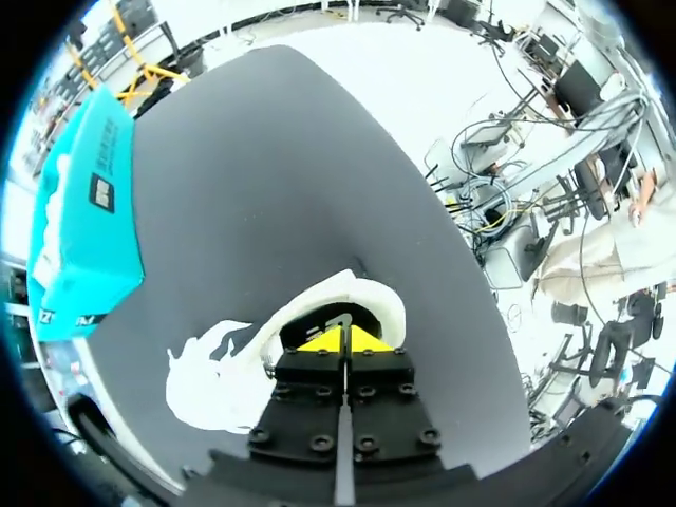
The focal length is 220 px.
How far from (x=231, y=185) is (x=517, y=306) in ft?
5.093

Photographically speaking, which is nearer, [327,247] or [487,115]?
[327,247]

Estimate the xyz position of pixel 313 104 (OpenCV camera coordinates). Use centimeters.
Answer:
(-4.6, -22.6, 29.3)

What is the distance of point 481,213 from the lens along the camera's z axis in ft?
3.082

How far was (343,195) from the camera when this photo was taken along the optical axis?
264mm

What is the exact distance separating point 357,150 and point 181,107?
0.364m

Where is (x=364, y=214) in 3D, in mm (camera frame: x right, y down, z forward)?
(27, -40, 261)

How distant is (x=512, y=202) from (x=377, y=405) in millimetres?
1131

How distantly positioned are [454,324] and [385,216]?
0.164m

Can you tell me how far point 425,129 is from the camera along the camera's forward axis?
48.99 inches

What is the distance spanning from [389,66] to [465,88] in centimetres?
75.9

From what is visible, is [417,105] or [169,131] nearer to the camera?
[169,131]

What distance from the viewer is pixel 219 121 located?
0.275 m

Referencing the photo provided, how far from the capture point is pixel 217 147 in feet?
0.869

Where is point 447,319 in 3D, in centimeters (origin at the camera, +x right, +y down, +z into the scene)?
(13.0, 8.8, 24.6)

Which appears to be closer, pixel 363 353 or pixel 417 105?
pixel 363 353

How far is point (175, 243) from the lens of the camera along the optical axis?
23.4 centimetres

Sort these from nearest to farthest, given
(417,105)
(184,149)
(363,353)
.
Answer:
(363,353)
(184,149)
(417,105)

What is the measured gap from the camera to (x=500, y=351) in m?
0.244

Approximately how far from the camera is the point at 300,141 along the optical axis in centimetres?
27.5

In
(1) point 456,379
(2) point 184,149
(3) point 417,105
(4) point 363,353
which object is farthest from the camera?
(3) point 417,105

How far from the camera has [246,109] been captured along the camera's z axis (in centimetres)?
28.3

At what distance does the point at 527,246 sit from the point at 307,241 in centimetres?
102.5
